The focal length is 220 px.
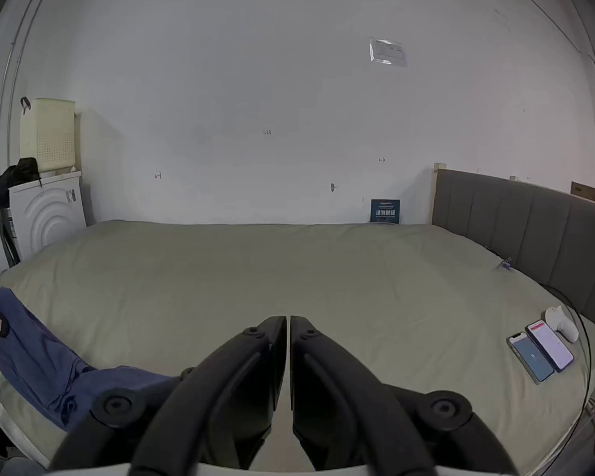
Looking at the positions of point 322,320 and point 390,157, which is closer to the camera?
point 322,320

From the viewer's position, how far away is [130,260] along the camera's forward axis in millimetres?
639

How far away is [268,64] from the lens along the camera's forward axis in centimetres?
89.4

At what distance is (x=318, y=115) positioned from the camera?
1.001 m

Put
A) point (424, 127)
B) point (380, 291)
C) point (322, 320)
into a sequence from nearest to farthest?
1. point (322, 320)
2. point (380, 291)
3. point (424, 127)

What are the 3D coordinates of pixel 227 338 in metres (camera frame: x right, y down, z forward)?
(-0.129, 0.191, 0.383)

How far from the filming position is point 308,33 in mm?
836

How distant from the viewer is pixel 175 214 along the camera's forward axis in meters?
1.138

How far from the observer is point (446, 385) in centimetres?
26.5

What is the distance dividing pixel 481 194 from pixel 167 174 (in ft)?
5.027

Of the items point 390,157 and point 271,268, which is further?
point 390,157

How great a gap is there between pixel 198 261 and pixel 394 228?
2.871ft

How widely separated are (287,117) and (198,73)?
1.817 ft

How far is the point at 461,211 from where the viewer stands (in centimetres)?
84.2

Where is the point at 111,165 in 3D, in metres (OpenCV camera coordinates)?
(-1.157, -0.426, 1.015)

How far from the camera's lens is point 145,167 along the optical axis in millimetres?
1038

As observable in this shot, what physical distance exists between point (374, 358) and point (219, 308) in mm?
335

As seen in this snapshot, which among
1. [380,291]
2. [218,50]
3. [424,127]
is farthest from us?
[424,127]

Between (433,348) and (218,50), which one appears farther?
(218,50)

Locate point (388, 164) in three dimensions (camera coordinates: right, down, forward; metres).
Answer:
(0.492, -0.386, 1.098)

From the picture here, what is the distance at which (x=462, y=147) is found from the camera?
1066mm

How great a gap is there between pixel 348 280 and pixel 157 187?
1121mm

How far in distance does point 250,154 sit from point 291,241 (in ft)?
1.686
